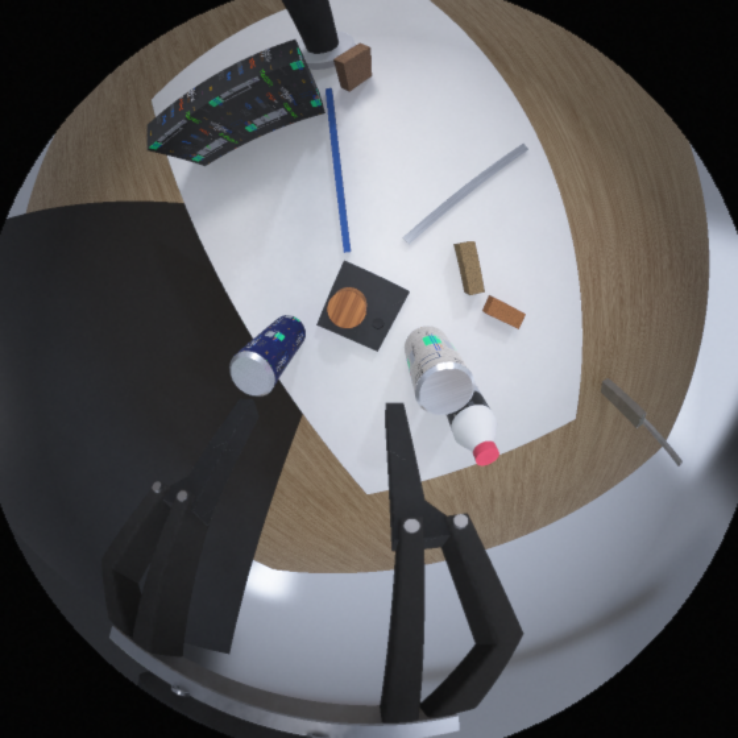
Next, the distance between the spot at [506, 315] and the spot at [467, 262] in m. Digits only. 0.099
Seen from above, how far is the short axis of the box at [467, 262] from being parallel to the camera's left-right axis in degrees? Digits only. 21
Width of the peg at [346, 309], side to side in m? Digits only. 0.047
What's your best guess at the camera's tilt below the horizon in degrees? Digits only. 62
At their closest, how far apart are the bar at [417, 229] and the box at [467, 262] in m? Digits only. 0.038
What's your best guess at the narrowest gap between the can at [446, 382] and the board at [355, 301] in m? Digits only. 0.029
